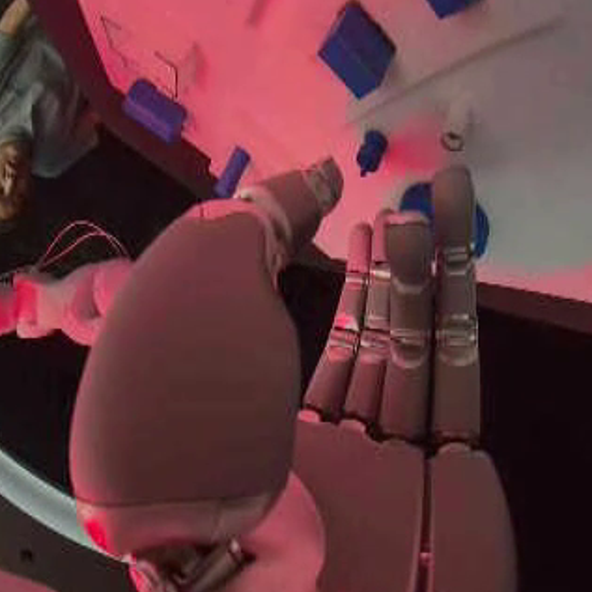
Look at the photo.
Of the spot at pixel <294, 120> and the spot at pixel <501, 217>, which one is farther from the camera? the spot at pixel <294, 120>
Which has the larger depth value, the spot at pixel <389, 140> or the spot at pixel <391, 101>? the spot at pixel <389, 140>
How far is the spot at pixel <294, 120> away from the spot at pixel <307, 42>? 2.3in
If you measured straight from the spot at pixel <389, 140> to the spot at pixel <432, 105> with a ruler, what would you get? 1.4in
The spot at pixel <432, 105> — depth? 3.4in
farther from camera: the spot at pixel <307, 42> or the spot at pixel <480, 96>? the spot at pixel <307, 42>
